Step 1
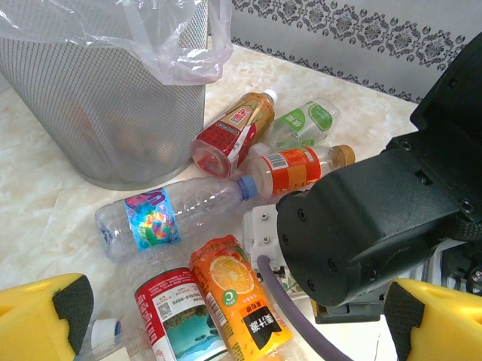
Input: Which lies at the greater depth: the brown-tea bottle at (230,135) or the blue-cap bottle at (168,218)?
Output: It's the brown-tea bottle.
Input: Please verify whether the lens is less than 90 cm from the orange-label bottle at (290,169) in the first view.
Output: yep
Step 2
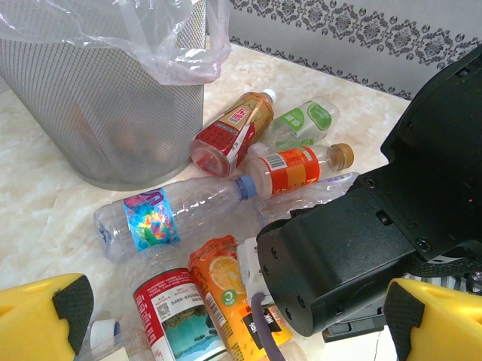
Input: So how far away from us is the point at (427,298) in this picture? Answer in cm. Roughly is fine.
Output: That's 8 cm.
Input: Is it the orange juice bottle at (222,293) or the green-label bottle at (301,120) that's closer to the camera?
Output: Going with the orange juice bottle.
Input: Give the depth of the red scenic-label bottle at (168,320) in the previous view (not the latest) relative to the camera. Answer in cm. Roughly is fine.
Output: It's about 27 cm away.
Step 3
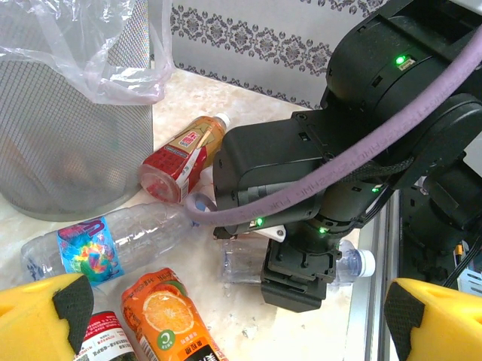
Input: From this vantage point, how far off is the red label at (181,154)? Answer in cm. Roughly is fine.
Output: That's 40 cm.
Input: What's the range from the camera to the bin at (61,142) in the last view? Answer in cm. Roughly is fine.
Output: Estimated at 29 cm.
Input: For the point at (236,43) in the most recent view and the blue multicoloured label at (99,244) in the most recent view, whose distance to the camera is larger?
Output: The point at (236,43) in the most recent view lies farther out.
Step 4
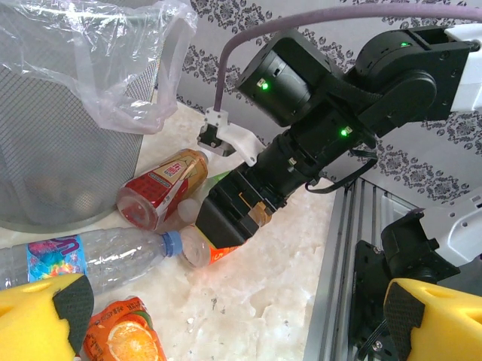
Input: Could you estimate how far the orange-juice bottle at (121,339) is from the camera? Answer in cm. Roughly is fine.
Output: Looks like 26 cm.
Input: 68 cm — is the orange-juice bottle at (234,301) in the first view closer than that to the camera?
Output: yep
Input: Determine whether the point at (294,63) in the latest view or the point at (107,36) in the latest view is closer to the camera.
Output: That's the point at (107,36) in the latest view.
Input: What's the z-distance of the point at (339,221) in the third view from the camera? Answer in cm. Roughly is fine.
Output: Looks like 23 cm.
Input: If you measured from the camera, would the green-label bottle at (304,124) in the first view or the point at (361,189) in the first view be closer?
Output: The point at (361,189) in the first view is nearer the lens.
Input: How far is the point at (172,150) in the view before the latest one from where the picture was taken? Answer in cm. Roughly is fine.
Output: Looks like 40 cm.
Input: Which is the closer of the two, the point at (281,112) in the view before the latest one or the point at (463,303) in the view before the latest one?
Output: The closer one is the point at (463,303) in the view before the latest one.
